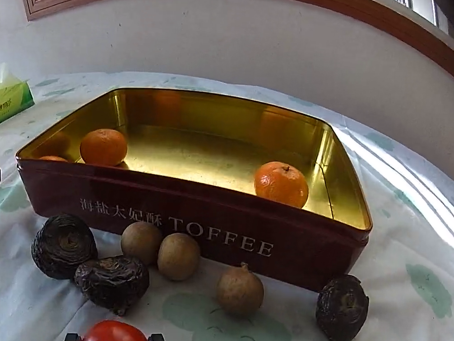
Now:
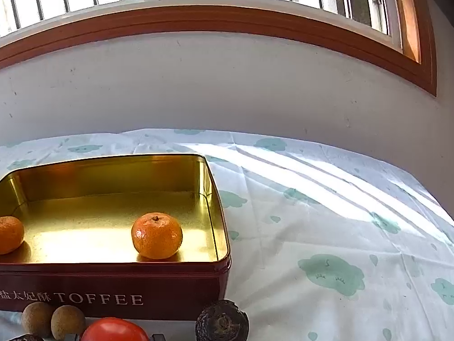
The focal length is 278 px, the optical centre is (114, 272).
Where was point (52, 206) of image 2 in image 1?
[156, 133]
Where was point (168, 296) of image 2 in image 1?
[300, 253]
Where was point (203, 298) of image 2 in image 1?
[332, 268]
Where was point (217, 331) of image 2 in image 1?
[341, 307]
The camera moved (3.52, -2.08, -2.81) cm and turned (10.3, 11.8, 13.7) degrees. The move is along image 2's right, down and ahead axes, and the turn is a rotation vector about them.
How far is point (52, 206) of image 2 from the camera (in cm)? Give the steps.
Match in image 1: (156, 133)
Lens distortion: too large to triangulate
Depth ~ 32.8 cm
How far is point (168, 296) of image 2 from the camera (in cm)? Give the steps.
Match in image 1: (300, 253)
Lens distortion: too large to triangulate
Depth ~ 17.0 cm
